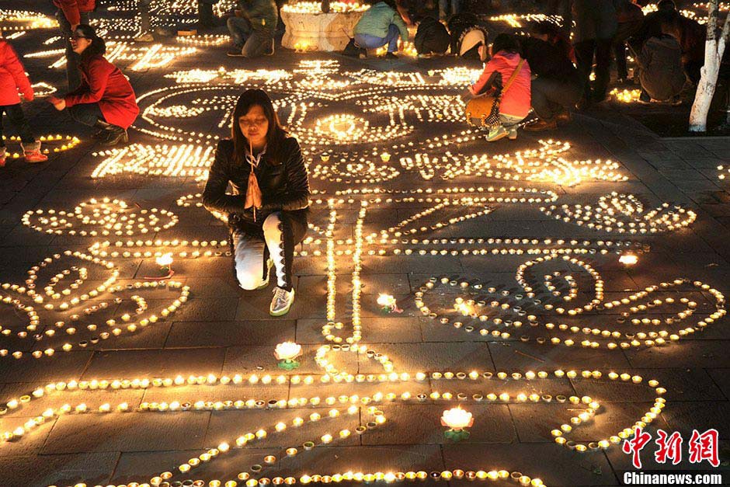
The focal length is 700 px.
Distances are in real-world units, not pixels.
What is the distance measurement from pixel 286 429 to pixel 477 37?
11.1 metres

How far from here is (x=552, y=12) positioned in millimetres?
18656

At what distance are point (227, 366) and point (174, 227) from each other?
229 cm

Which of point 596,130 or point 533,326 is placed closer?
point 533,326

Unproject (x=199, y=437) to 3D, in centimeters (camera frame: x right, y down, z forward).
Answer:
(-86, 101, 366)

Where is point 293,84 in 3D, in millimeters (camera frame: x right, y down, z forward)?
(-1158, -2595, 11422)

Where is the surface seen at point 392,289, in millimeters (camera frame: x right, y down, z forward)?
(203, 338, 5168)

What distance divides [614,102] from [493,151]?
125 inches

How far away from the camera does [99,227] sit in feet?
20.3

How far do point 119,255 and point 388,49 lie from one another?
9.36 m

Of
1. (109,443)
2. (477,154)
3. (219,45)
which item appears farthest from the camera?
(219,45)

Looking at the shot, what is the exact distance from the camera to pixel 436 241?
19.4ft

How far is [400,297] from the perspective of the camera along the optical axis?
5.04 meters

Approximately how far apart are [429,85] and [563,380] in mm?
8050

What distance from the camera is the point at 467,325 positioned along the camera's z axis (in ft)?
15.3

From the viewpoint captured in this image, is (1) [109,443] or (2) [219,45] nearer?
(1) [109,443]

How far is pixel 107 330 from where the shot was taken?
464 cm

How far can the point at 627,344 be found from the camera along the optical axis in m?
4.46

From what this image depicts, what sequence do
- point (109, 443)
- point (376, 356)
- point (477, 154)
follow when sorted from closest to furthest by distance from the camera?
point (109, 443) → point (376, 356) → point (477, 154)

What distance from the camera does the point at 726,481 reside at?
132 inches

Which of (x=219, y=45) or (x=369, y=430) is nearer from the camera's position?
(x=369, y=430)

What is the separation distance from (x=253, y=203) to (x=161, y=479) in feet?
6.76

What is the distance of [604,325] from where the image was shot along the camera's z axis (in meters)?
4.66
